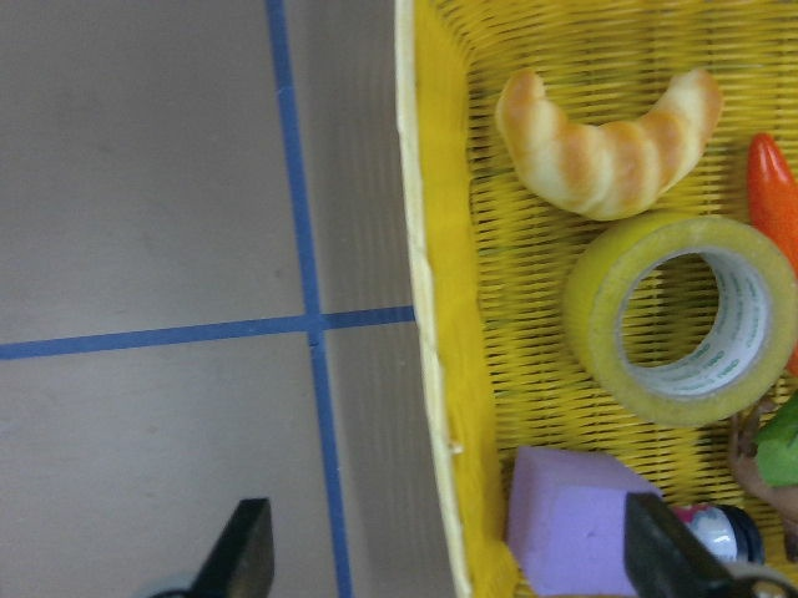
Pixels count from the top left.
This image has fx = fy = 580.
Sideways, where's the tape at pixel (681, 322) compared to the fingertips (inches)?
right 6.1

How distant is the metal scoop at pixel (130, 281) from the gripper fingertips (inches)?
Not found.

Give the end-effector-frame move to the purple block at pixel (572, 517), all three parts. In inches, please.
right 3.0, down 2.7 and forward 5.2

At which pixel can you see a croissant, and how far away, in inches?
(606, 140), 11.5 inches

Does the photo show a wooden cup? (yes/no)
No.

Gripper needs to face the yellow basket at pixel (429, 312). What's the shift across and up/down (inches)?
left 0.0 and up 1.6

